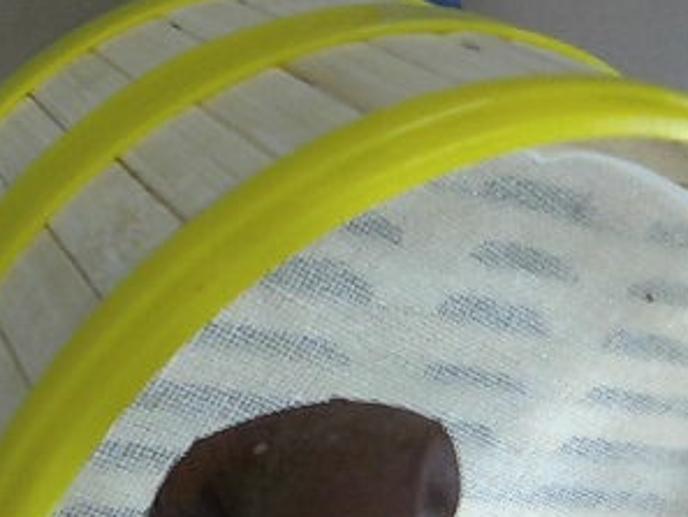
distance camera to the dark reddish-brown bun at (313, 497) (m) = 0.15
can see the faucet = no
